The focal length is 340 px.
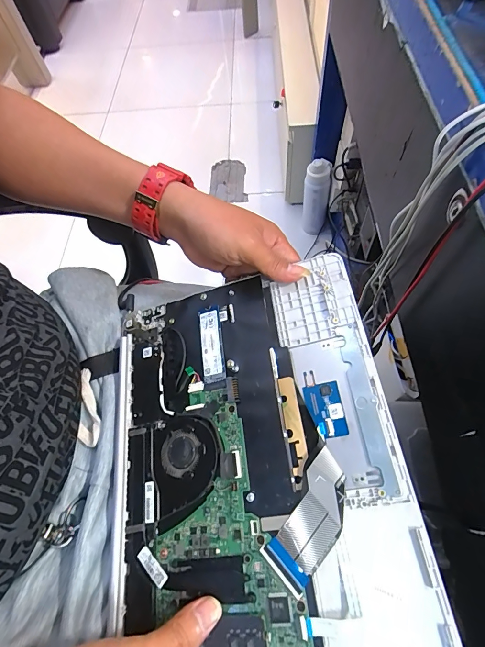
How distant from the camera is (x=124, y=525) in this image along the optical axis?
0.282m

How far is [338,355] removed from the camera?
28.1 centimetres

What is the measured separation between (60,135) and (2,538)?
33.7 cm

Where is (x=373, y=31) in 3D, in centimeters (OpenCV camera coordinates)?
(20.0, -44.4, 51.5)

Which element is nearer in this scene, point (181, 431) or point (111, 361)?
point (181, 431)

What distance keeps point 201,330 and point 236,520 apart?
0.164m

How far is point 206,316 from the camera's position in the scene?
0.334m

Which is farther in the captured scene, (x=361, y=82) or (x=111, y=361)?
(x=361, y=82)

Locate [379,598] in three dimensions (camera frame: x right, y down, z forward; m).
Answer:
(0.086, 0.173, 0.214)

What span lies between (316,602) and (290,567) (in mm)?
24

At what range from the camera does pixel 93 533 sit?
27.9 cm

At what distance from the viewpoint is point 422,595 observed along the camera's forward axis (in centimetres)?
20.7

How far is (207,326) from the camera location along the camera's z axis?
0.329 meters

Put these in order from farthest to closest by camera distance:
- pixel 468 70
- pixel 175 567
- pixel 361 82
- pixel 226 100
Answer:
pixel 226 100
pixel 361 82
pixel 468 70
pixel 175 567

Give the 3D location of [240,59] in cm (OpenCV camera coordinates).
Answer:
(-1.4, -173.9, 222.6)

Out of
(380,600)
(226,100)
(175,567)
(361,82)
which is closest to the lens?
(380,600)

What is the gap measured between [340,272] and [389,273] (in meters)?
0.166

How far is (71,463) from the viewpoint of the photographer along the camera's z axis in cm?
31.1

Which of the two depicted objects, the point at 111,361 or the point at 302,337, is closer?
the point at 302,337

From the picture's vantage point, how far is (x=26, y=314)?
299 millimetres

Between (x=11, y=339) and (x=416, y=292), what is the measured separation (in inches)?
15.25

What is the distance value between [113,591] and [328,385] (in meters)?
0.235

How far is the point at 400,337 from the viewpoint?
0.674m
